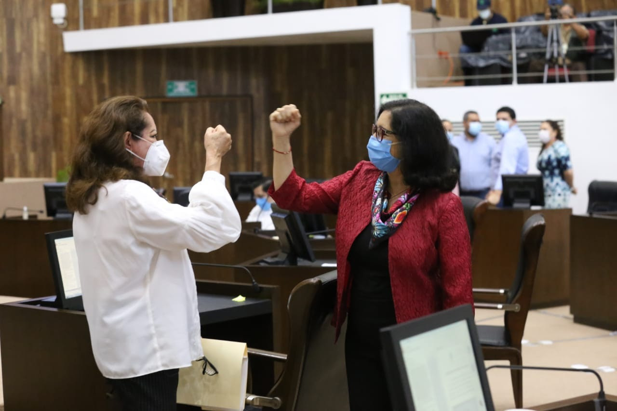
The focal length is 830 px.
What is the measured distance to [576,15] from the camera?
10.1m

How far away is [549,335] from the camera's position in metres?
5.67

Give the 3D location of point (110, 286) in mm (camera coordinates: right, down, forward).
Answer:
(-496, 204, 2076)

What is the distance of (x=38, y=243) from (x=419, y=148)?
5.61m

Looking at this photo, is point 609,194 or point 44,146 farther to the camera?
point 44,146

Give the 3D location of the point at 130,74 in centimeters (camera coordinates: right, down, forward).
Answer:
(-266, -195, 1240)

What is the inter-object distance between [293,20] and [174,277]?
317 inches

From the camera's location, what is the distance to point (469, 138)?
809 centimetres

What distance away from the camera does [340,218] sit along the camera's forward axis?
221 cm

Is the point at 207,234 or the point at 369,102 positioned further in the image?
the point at 369,102

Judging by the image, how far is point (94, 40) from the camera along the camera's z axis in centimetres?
1145

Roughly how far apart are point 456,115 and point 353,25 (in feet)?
5.19

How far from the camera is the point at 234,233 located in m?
2.16

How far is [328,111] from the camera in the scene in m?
12.3

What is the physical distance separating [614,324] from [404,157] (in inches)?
166

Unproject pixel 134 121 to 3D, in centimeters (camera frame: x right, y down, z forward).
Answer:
(-45, -22, 216)

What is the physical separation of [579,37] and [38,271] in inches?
245

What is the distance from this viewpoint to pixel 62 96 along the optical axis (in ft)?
40.7

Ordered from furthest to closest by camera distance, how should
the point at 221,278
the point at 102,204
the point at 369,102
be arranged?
the point at 369,102, the point at 221,278, the point at 102,204

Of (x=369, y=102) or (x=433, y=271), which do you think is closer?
(x=433, y=271)

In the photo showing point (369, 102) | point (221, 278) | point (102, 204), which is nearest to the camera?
point (102, 204)

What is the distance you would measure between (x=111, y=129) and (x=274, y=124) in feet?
1.40

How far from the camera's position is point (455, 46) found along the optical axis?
10641mm
